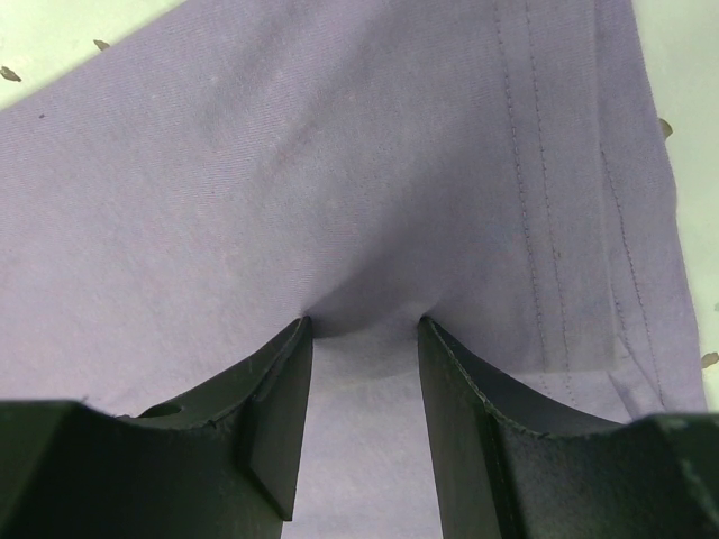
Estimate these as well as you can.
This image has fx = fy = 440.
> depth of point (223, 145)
5.2 inches
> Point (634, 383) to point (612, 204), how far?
2.7 inches
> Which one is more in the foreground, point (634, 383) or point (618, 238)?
point (618, 238)
